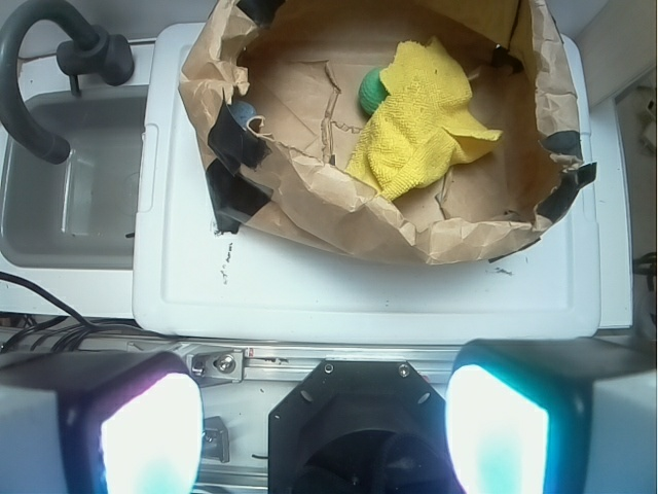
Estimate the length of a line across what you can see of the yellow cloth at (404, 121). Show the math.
True span ≈ 12.2 cm
Opposite edges: (350, 156), (469, 82)
Span in the image = √((469 − 350)² + (156 − 82)²) = 140 px
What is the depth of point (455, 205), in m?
0.292
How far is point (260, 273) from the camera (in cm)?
28.9
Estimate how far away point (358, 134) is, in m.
0.302
